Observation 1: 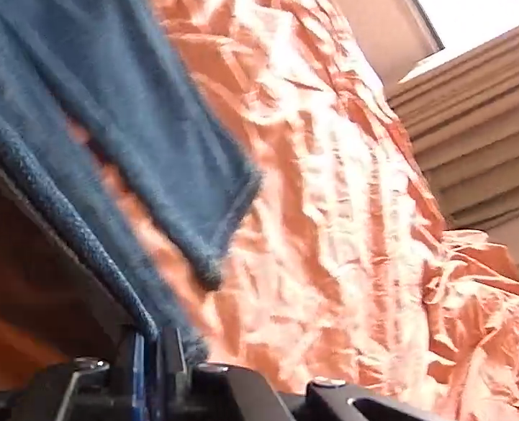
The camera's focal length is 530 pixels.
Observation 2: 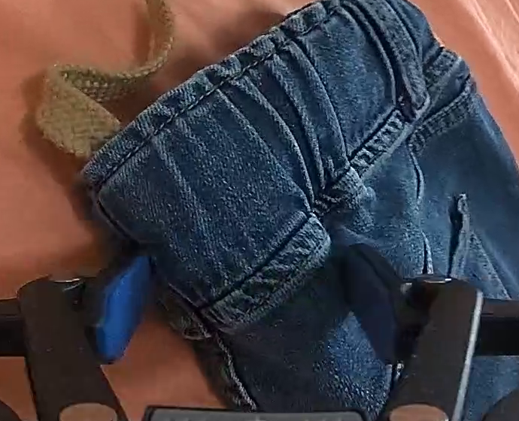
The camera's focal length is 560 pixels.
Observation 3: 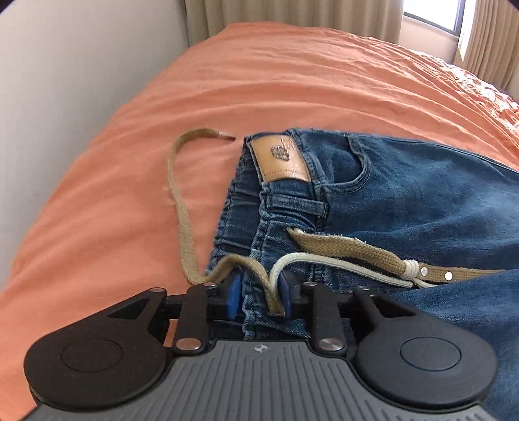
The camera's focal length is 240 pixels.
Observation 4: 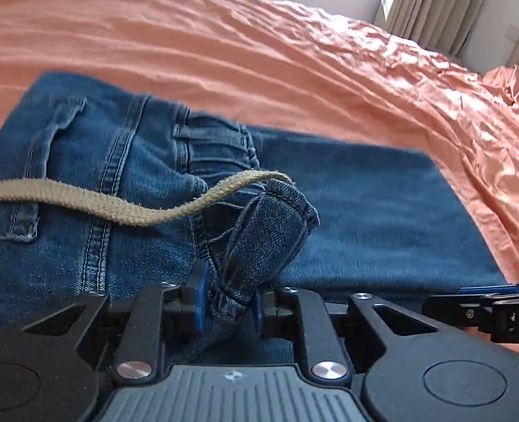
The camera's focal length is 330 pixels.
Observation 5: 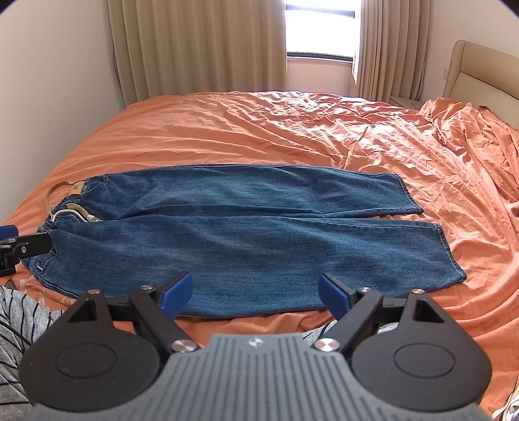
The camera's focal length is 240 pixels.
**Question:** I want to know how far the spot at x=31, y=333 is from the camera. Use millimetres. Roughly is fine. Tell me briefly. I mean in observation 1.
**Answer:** Approximately 217 mm.

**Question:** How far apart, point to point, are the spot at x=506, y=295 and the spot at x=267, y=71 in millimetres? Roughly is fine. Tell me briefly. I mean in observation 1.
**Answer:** Best guess: 663 mm.

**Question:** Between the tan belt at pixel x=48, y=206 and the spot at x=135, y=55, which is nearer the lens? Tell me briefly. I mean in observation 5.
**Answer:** The tan belt at pixel x=48, y=206.

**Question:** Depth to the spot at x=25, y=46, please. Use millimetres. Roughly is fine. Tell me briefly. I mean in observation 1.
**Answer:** About 298 mm.

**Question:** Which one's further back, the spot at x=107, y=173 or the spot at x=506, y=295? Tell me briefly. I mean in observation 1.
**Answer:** the spot at x=506, y=295

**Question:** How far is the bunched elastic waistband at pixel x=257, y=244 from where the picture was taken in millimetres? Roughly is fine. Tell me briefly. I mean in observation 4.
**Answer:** Roughly 146 mm from the viewpoint.

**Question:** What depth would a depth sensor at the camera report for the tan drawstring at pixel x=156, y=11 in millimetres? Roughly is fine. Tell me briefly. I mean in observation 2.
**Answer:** About 182 mm from the camera.

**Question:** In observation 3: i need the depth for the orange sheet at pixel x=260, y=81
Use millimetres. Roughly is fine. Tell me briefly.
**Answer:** 378 mm from the camera.

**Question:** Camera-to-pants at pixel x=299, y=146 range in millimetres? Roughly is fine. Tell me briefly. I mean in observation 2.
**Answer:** Around 149 mm.

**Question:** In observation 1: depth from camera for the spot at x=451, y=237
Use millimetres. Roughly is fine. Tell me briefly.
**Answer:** Roughly 1247 mm.

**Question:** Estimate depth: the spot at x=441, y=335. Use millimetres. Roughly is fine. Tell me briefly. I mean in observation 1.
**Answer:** 805 mm, roughly.

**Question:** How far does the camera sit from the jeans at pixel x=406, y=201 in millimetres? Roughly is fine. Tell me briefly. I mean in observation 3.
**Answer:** 228 mm, roughly.

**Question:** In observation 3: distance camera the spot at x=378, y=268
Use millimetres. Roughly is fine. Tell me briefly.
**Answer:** 164 mm or so.

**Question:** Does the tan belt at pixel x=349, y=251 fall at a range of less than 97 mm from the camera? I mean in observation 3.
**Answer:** No.

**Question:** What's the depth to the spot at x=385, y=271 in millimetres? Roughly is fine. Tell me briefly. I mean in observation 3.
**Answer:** About 163 mm.

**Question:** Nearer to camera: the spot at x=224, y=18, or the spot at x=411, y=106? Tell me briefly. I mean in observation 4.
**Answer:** The spot at x=411, y=106 is in front.

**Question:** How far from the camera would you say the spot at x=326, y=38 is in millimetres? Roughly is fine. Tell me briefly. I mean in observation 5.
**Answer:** It's about 1559 mm away.

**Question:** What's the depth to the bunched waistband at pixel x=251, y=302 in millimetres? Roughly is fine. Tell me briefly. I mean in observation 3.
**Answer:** The depth is 143 mm.

